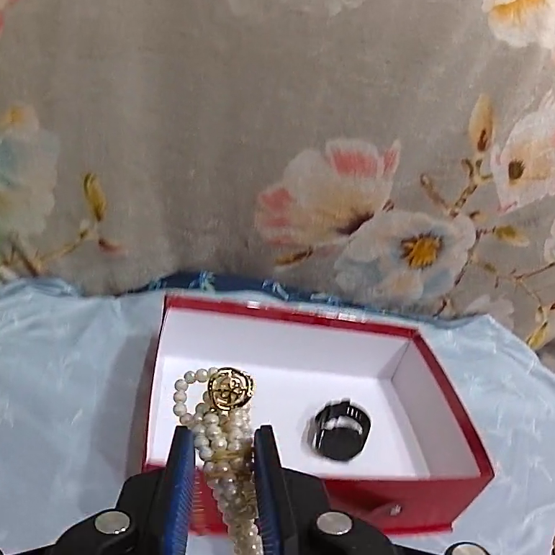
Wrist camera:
**Question:** Can you estimate how wide the round gold charm at (228, 389) actually is (cm)? Leave out the unit.
**Answer:** 1.4

**Question:** the depth at the box (cm)? Leave out the unit.
**Answer:** 54.8

**Question:** Seen from the camera, which is farther off, the floral fleece blanket at (416, 84) or the round gold charm at (228, 389)?
**Answer:** floral fleece blanket

**Question:** I'd like the distance from the camera to the bed sheet at (8, 432). [cm] Leave out the unit.
**Answer:** 41.0

